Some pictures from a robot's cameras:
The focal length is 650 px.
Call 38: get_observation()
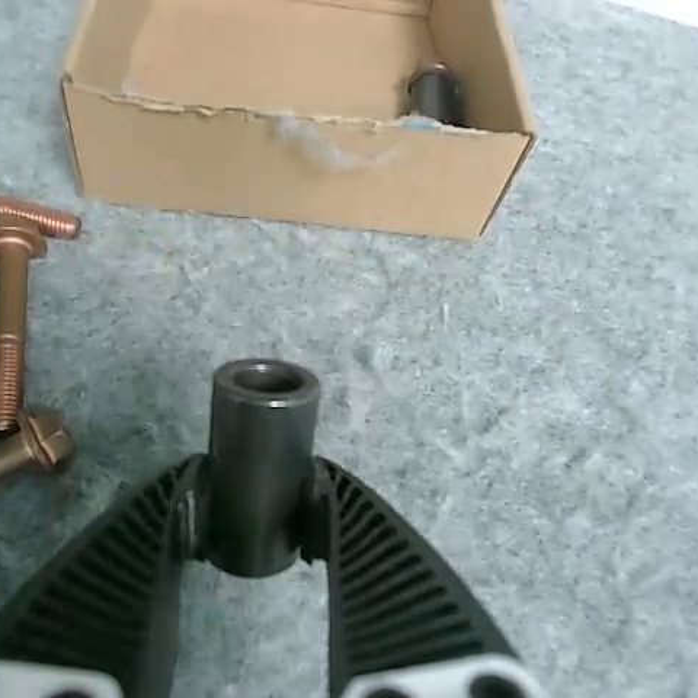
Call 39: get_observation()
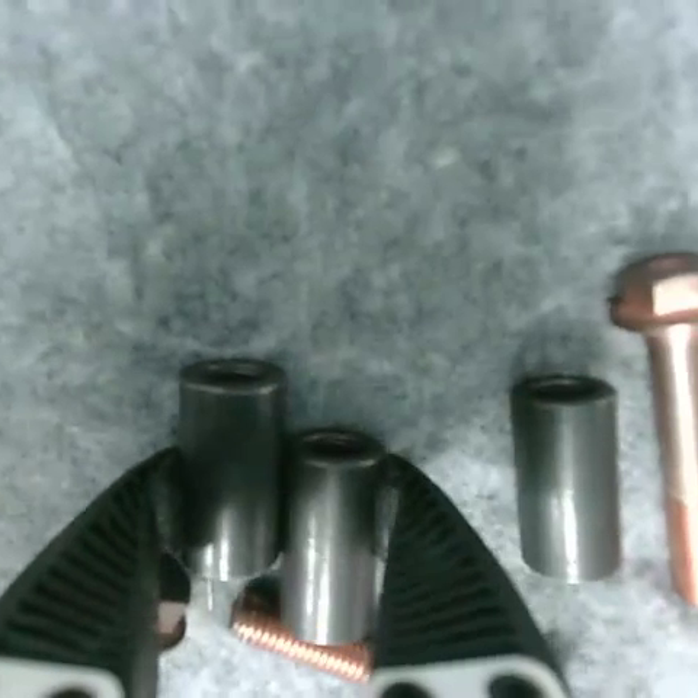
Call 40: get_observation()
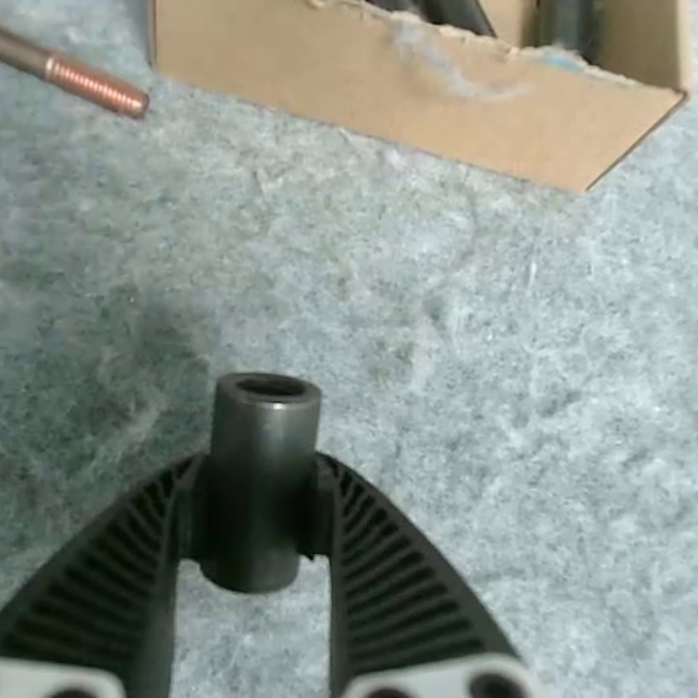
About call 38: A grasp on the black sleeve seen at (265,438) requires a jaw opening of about 1.8 cm.
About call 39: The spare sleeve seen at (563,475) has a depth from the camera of 12.3 cm.
